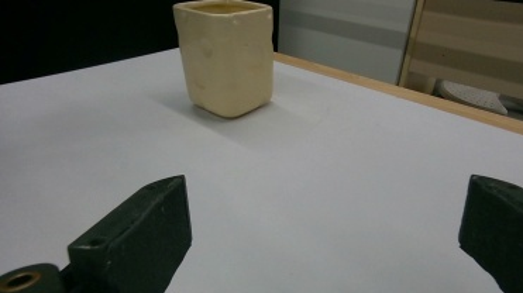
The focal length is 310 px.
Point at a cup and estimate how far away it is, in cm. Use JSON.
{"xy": [223, 27], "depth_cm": 28.1}
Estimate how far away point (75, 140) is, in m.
0.298
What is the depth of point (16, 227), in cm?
20.6
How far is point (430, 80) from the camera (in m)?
1.794
